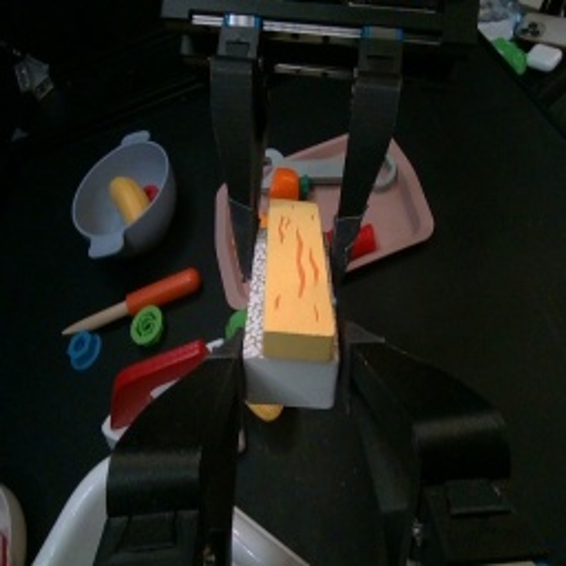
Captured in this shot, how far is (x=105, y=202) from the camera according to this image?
0.462 m

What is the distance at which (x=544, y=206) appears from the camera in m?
0.358

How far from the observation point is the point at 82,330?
1.285ft

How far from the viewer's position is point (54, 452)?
33.8 cm

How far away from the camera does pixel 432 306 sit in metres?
0.333

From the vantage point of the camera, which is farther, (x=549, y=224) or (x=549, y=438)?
(x=549, y=224)

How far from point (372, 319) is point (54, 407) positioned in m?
0.336

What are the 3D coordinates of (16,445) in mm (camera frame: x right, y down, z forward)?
(-272, 122, 350)

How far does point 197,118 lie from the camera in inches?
21.71

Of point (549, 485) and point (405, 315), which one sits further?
point (405, 315)

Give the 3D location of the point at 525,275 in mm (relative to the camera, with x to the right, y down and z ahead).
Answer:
(231, -8, 329)

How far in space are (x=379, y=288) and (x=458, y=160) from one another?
16.9 cm

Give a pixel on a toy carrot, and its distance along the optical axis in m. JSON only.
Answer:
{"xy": [138, 301], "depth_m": 0.383}

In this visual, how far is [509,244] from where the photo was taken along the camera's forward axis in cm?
34.7

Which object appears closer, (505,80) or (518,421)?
(518,421)

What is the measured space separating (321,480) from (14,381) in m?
0.353

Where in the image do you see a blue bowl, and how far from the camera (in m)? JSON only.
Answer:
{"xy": [91, 204], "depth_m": 0.447}

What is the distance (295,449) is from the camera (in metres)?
0.296

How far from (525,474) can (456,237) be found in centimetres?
17.7
